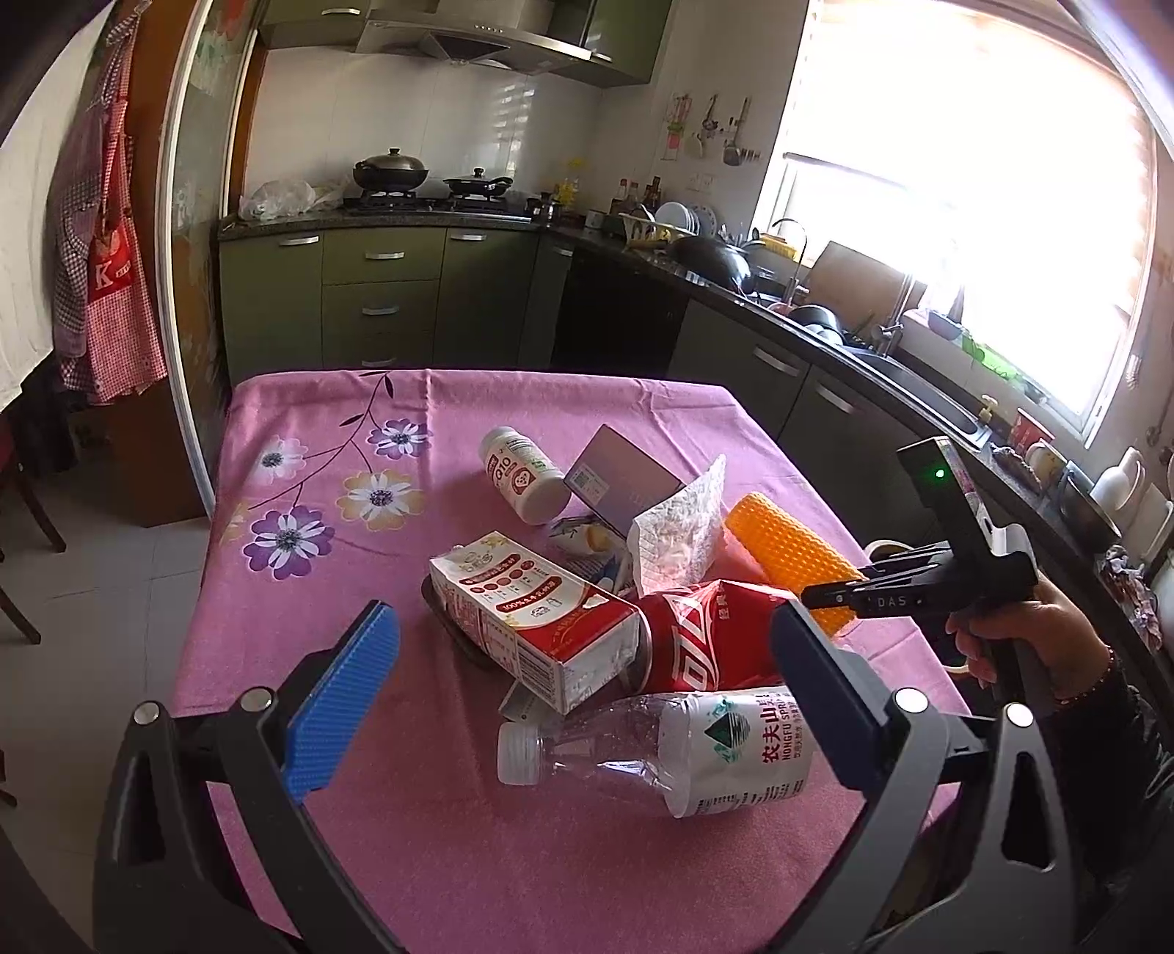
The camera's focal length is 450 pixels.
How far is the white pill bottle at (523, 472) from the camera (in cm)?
33.9
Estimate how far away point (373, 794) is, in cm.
16.5
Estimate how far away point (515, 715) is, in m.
0.210
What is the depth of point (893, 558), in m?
0.297
